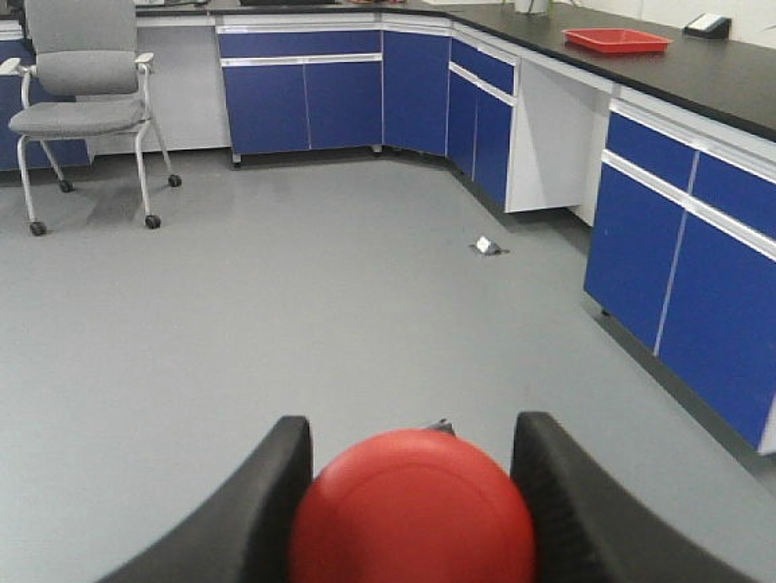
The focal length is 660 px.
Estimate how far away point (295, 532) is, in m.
0.102
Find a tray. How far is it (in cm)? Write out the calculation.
Pixel: (643, 43)
Opposite edges: (568, 41), (671, 41)
Size in the image = 671 - 568 = 103 px
True size ~ 34.3 cm
Depth = focal length * true size / size in the image = 660 * 34.3 / 103 = 219.8 cm
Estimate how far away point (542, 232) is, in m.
2.749
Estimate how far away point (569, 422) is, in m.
1.691
